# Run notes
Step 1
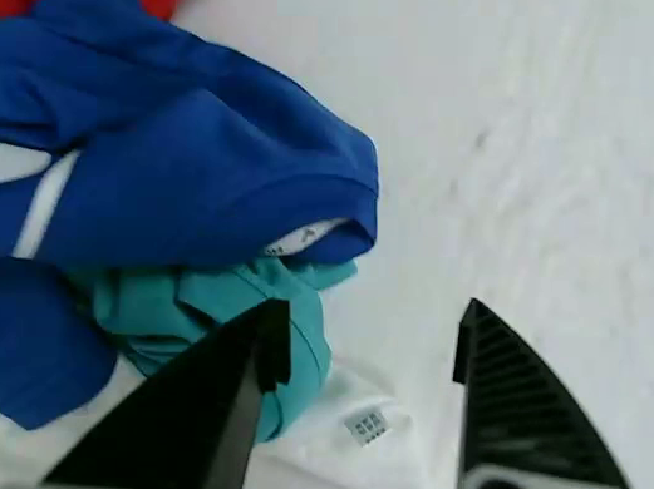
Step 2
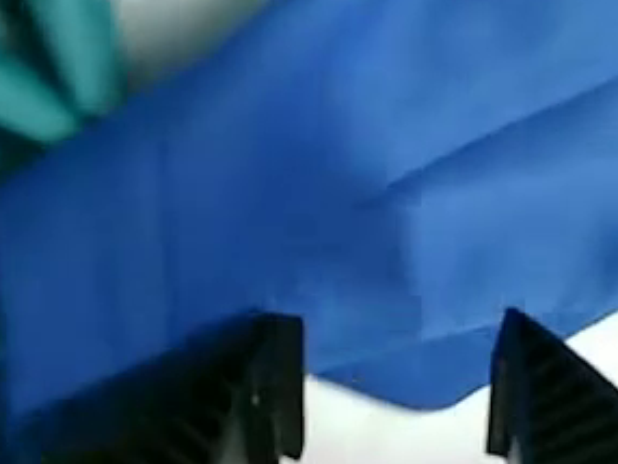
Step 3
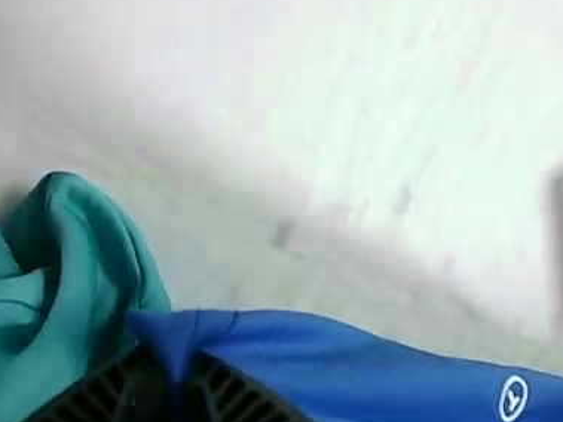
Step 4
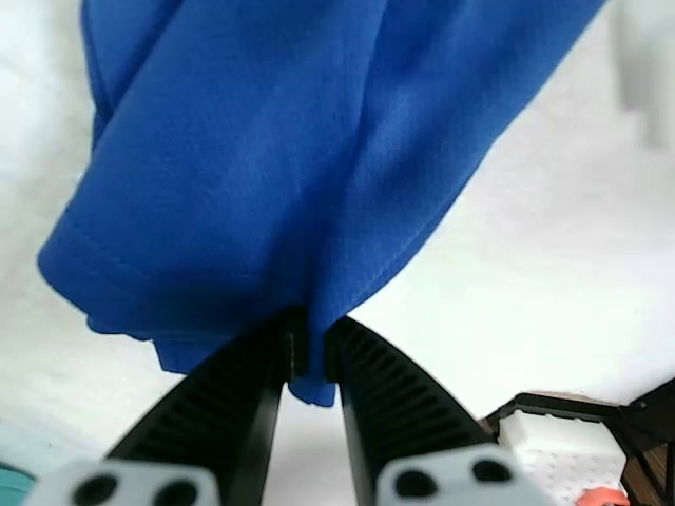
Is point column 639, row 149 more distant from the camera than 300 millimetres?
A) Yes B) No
B) No

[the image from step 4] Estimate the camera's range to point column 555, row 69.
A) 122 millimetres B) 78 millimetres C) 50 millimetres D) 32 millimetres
A) 122 millimetres

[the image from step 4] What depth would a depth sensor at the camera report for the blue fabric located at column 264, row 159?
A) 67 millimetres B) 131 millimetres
B) 131 millimetres

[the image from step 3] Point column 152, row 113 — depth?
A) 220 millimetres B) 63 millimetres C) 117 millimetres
A) 220 millimetres

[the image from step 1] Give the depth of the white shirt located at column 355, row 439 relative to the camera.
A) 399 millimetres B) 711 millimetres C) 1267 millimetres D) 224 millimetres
D) 224 millimetres

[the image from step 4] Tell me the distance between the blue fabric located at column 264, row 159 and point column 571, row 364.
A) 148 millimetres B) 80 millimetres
A) 148 millimetres

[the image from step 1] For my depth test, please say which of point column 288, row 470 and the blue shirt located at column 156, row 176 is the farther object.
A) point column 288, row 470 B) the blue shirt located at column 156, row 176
A) point column 288, row 470

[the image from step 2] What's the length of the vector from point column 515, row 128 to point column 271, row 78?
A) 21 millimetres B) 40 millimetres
B) 40 millimetres

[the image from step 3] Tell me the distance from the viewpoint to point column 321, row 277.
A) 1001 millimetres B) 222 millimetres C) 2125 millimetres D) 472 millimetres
B) 222 millimetres

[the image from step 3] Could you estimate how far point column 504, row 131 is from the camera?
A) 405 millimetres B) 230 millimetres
B) 230 millimetres

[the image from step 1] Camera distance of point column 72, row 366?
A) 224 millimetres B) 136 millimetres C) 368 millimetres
A) 224 millimetres

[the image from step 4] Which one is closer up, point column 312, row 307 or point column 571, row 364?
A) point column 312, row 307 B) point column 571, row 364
A) point column 312, row 307

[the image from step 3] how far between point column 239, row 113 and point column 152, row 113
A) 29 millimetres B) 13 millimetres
A) 29 millimetres

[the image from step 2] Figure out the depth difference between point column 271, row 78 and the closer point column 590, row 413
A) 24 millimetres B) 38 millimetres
A) 24 millimetres

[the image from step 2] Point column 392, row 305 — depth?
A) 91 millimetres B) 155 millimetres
B) 155 millimetres

